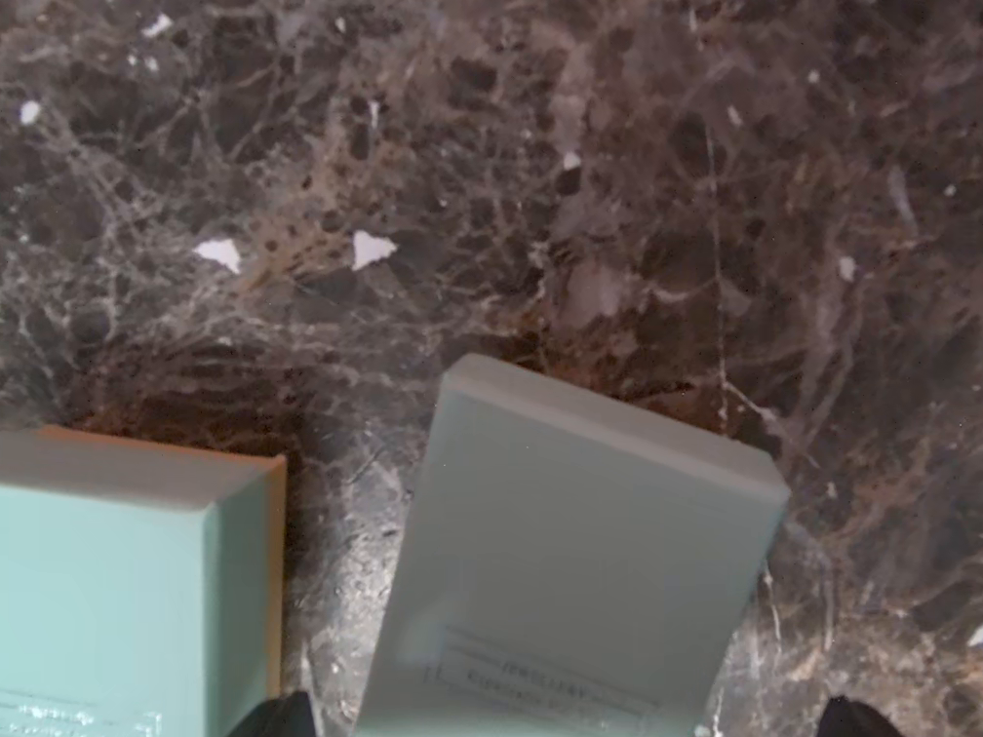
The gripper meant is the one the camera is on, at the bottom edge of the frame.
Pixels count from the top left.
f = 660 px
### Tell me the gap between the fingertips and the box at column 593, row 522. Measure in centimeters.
2.8 cm

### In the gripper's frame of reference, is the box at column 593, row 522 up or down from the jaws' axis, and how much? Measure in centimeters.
up 2.5 cm

